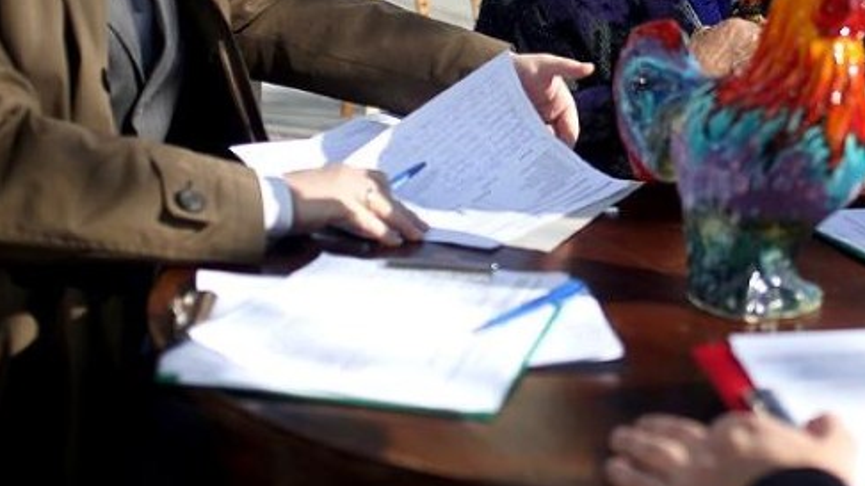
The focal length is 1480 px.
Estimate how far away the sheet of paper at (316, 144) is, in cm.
197.1
